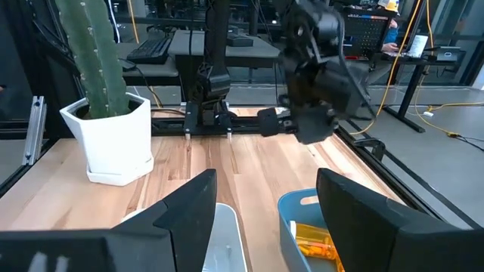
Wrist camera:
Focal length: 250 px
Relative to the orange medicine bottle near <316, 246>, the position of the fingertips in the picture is higher.
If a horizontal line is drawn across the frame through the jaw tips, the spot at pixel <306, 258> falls below it.
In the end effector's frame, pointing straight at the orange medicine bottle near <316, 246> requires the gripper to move down.
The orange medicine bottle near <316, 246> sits 29.1 cm from the gripper's fingertips.
